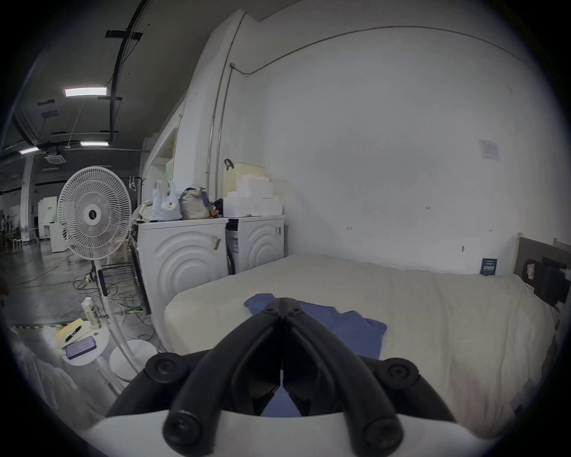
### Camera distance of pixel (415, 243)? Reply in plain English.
Maybe 1.03 metres.

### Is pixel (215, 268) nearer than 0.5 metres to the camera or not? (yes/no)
no

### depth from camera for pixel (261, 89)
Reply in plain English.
It's about 1.77 metres away.

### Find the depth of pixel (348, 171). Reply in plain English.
1.30 metres or so.

